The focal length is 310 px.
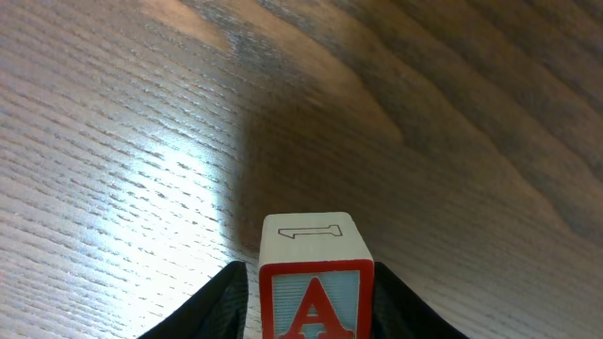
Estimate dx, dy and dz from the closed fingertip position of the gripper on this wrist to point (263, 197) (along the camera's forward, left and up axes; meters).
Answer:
(0.008, 0.013, 0.025)

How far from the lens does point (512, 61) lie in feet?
0.320

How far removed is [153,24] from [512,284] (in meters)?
0.158

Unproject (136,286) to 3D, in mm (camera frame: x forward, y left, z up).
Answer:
(109, 60, -42)

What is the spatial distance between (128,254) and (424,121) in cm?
11.0

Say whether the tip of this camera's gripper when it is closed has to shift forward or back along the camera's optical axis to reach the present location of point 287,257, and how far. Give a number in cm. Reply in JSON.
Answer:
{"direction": "back", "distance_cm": 1.7}

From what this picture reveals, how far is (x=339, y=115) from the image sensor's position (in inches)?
3.86

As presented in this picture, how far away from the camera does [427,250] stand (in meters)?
0.114

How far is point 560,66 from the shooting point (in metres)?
0.099

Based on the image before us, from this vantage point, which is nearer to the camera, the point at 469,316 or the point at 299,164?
the point at 299,164

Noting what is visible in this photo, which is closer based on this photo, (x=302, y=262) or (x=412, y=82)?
(x=302, y=262)

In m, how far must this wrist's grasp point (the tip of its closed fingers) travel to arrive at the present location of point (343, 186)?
0.033

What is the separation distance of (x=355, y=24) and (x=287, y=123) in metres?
0.036

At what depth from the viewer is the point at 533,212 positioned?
0.113m

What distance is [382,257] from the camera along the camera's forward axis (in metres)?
0.113

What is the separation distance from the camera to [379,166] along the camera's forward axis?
0.340 ft

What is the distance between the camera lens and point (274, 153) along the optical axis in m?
0.100

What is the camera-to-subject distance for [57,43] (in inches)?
3.39

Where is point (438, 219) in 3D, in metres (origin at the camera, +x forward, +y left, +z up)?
(0.111, -0.049, -0.018)

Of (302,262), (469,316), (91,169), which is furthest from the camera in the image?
(469,316)

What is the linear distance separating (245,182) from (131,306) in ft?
0.210

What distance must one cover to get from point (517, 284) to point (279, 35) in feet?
0.429

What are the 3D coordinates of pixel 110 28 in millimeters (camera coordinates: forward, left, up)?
(86, 55, 40)

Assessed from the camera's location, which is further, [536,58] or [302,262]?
[536,58]

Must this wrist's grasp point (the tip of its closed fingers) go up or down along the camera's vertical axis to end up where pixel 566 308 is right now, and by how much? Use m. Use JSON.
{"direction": "down", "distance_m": 0.024}

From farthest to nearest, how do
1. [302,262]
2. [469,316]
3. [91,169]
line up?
[469,316] > [91,169] > [302,262]

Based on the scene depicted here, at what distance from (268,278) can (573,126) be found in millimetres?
115
